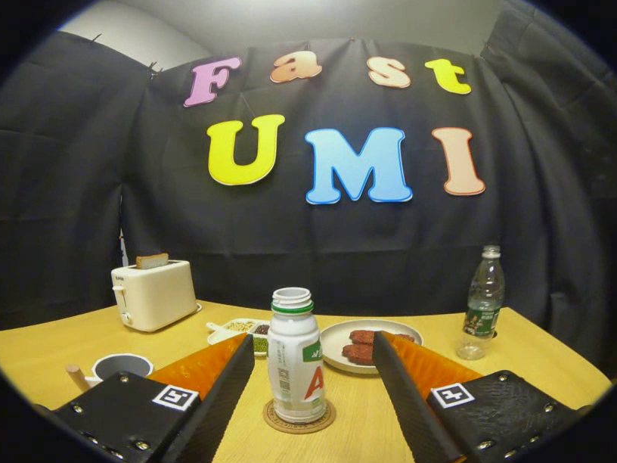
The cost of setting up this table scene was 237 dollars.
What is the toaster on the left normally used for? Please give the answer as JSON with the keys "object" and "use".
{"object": "toaster", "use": "toasting slices of bread"}
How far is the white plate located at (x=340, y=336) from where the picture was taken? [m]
approximately 0.453 metres
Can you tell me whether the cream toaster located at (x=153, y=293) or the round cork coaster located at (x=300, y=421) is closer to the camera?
the round cork coaster
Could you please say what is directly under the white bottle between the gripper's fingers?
The white bottle is standing on a round brown coaster.
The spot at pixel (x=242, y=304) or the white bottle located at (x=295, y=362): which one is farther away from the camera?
the spot at pixel (x=242, y=304)
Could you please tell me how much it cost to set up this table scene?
Setting up this table scene cost 237 dollars.
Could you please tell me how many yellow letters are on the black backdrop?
There are two yellow letters on the black backdrop.
